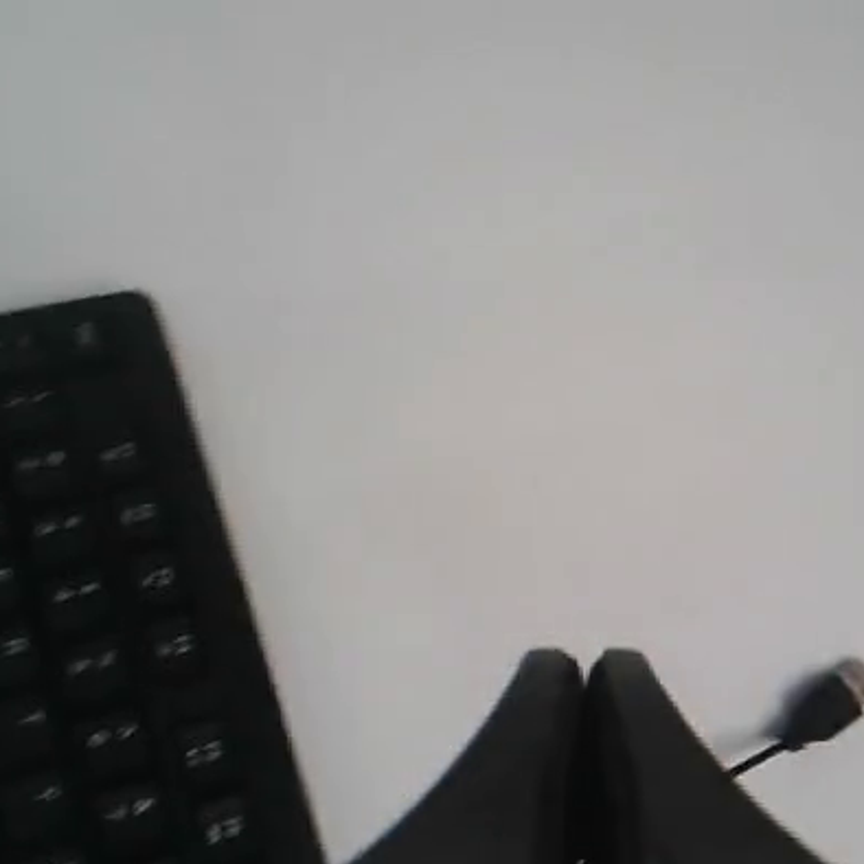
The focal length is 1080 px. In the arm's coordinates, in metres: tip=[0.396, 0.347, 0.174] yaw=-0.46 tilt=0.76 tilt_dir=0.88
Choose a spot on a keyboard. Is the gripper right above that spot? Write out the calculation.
Keyboard: at (49, 658)
Going straight down, the gripper lands at: (411, 860)
Error right in the picture ≈ -0.093 m
Error up in the picture ≈ 0.044 m
Picture right, in the arm's axes = (cos(yaw), sin(yaw)) = (cos(-0.46), sin(-0.46)) = (0.896, -0.444)
Picture up, in the arm's axes = (-sin(yaw), cos(yaw)) = (0.444, 0.896)
Move = error right × picture right + error up × picture up = -0.093 × (0.896, -0.444) + 0.044 × (0.444, 0.896) = (-0.064, 0.081) m
Goal = tip + move = (0.396, 0.347) + (-0.064, 0.081) = (0.332, 0.428) m
Distance to move = √((-0.064)² + 0.081²) = 0.103 m
Lined up (within 0.02 m)? 0.103 ≥ 0.02, so no
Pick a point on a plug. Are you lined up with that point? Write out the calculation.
Plug: at (836, 705)
Going straight down, the gripper lands at: (411, 860)
Error right in the picture ≈ 0.124 m
Error up in the picture ≈ 0.046 m
Picture right, in the arm's axes = (cos(yaw), sin(yaw)) = (cos(-0.46), sin(-0.46)) = (0.896, -0.444)
Picture up, in the arm's axes = (-sin(yaw), cos(yaw)) = (0.444, 0.896)
Move = error right × picture right + error up × picture up = 0.124 × (0.896, -0.444) + 0.046 × (0.444, 0.896) = (0.132, -0.014) m
Goal = tip + move = (0.396, 0.347) + (0.132, -0.014) = (0.528, 0.333) m
Distance to move = √(0.132² + (-0.014)²) = 0.133 m
Lined up (within 0.02 m)? 0.133 ≥ 0.02, so no
